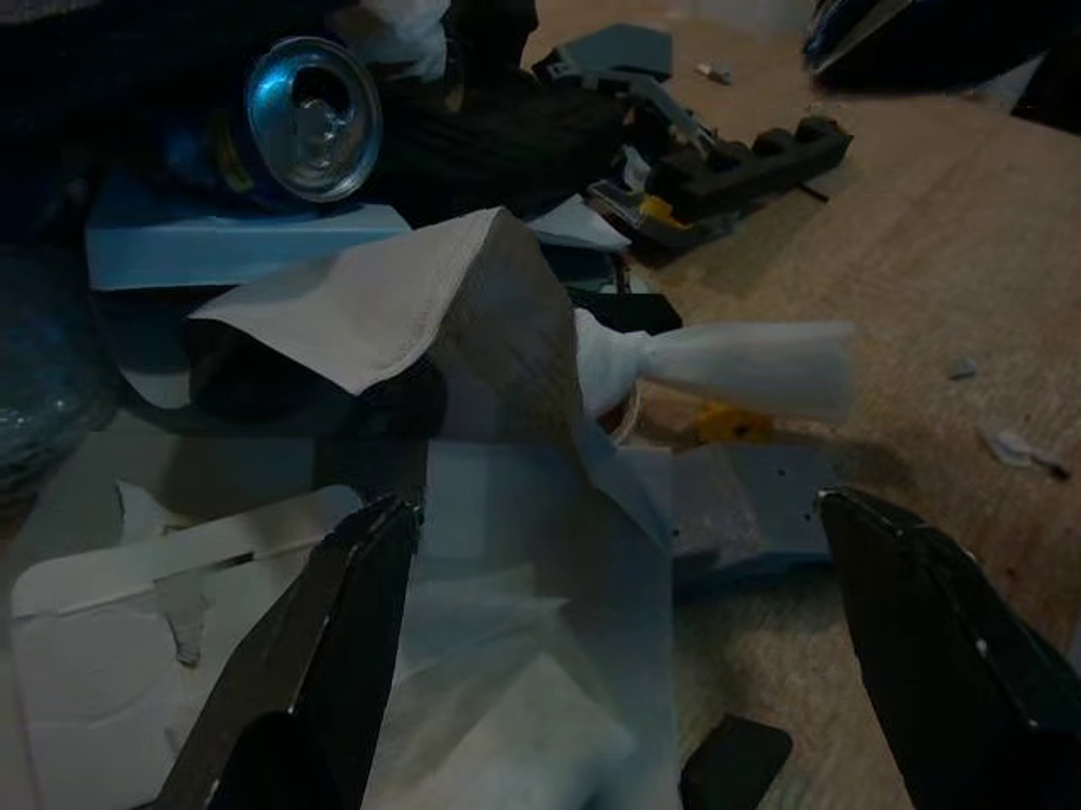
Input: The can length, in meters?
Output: 0.066 meters
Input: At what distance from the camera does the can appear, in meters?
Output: 0.231 meters
